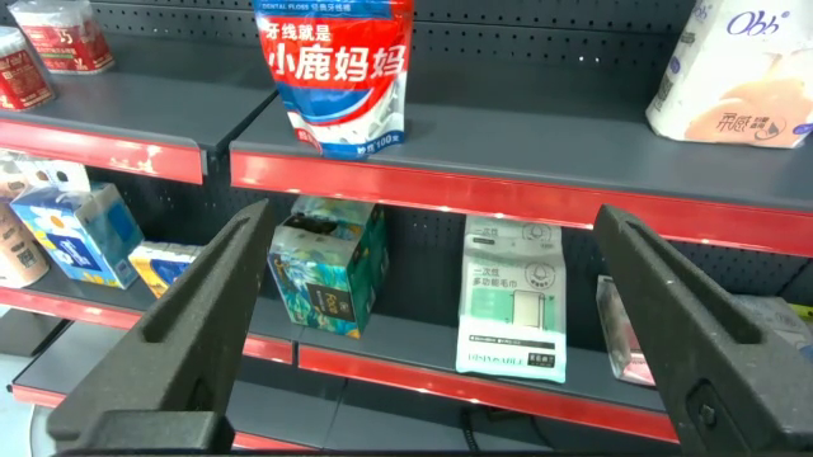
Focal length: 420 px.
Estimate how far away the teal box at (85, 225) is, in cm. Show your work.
Real span ≈ 24.6 cm
Edges: (55, 188), (131, 282)
Span in pixels = √((131 − 55)² + (282 − 188)²) = 121 px
Depth = focal length × real span / span in pixels = 420 × 24.6 / 121 = 85.4 cm
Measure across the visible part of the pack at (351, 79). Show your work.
Real span ≈ 13.4 cm
Edges: (275, 79), (405, 79)
Span in pixels = 405 − 275 = 130 px
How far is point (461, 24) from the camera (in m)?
0.62
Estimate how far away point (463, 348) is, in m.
0.70
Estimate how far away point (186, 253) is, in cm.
77.0
